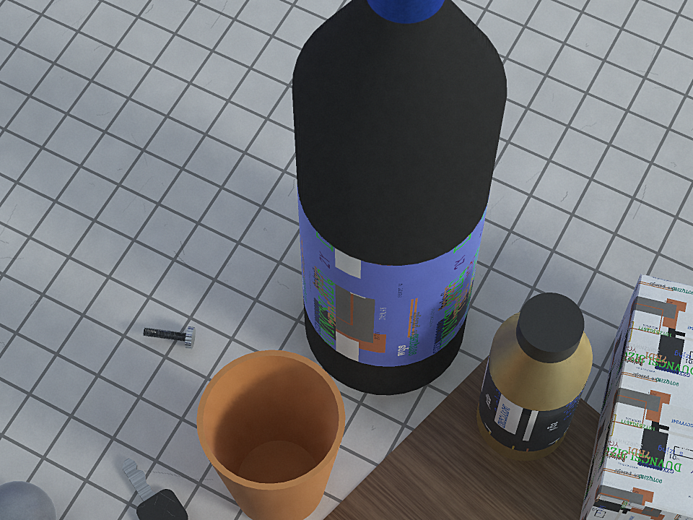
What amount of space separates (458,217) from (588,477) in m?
0.202

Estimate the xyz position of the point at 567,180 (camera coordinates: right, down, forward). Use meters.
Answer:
(0.128, -0.046, 0.850)

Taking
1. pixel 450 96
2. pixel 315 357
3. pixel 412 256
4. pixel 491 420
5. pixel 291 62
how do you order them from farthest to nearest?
pixel 291 62 → pixel 315 357 → pixel 491 420 → pixel 412 256 → pixel 450 96

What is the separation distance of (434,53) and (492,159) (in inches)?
3.15

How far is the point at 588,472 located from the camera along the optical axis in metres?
0.769

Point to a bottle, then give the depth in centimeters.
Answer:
(534,378), 68.8 centimeters

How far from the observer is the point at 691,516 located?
2.234 ft

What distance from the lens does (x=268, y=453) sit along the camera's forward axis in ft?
2.527

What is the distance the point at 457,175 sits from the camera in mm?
593

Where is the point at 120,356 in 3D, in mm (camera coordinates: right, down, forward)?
(-122, 52, 799)

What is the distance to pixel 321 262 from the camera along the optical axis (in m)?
0.681

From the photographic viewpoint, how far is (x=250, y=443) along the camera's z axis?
76.4 cm

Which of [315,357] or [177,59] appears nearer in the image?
[315,357]

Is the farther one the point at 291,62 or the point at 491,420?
the point at 291,62

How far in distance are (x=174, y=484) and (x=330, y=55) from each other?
28.8 centimetres

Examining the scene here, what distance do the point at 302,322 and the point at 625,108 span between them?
0.771 ft

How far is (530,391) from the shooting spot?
694mm

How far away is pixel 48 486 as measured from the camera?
0.766 m
